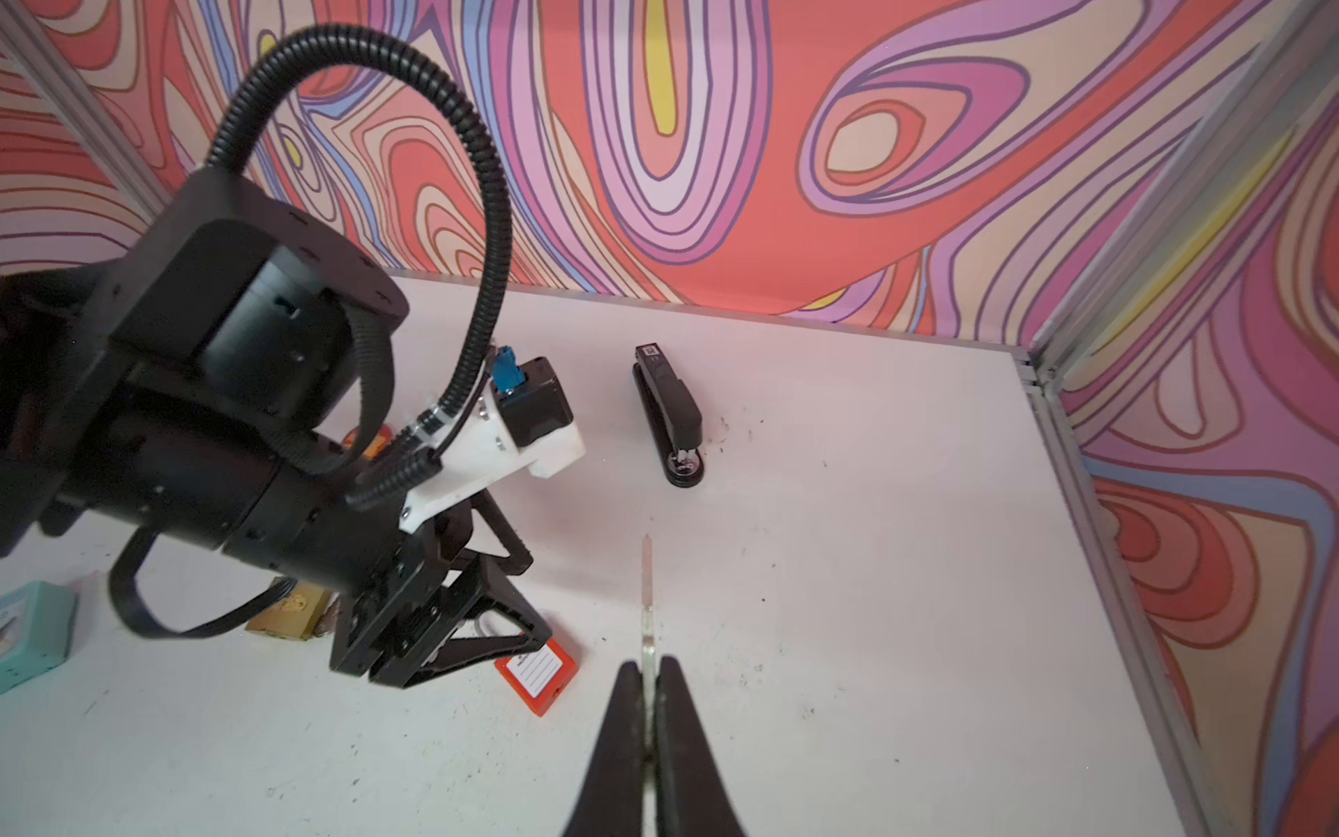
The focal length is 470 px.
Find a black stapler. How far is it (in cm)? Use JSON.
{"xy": [667, 399], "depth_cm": 41.8}
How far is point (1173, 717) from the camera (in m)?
0.34
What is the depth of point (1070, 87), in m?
0.39
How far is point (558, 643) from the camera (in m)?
0.36
